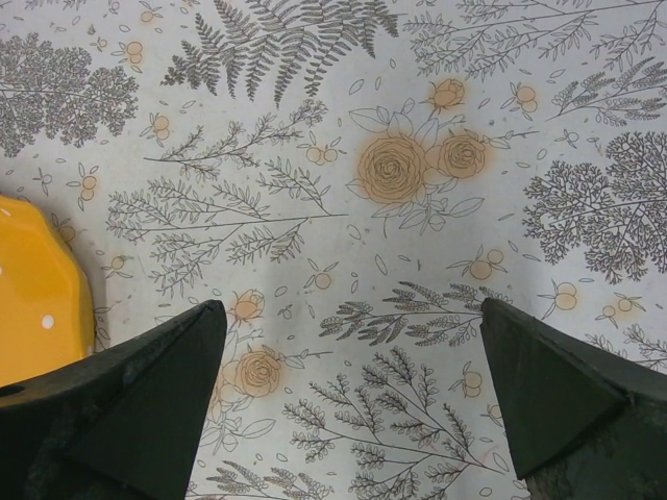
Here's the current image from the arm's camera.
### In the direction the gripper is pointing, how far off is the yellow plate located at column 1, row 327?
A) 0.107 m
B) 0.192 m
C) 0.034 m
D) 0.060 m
D

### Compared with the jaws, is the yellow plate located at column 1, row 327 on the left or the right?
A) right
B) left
B

